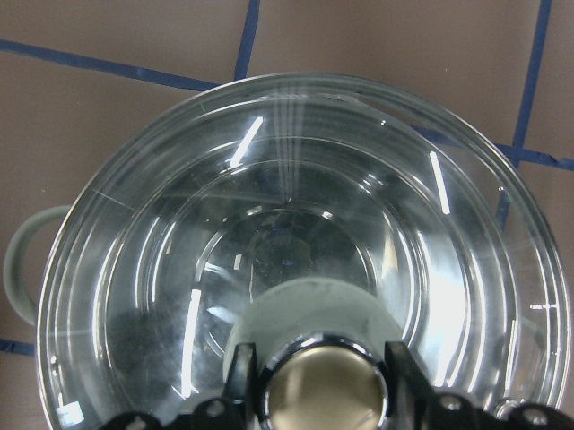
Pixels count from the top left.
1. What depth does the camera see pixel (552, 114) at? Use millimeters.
352 mm.
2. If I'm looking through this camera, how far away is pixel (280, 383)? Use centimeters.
13.4 cm.
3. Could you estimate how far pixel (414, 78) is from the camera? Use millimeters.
345 mm.
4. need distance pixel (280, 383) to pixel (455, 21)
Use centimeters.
33.2 cm.
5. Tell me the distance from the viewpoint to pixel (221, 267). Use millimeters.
278 mm.
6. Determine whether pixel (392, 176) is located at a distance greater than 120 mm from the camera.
Yes.
